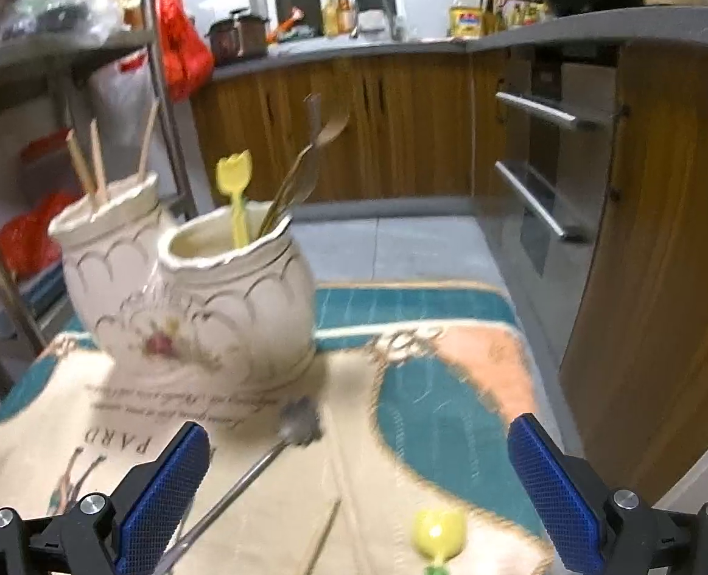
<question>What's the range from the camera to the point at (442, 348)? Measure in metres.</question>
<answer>It's 0.241 m away.</answer>
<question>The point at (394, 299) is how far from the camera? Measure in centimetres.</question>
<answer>Looks like 28.9 cm.</answer>
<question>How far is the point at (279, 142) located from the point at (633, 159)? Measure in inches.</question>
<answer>About 55.3 in.</answer>
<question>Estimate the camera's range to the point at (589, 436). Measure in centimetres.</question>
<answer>About 52.9 cm.</answer>
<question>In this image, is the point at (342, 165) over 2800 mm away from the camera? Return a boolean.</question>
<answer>false</answer>
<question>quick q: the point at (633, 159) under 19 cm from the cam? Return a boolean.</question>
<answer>false</answer>
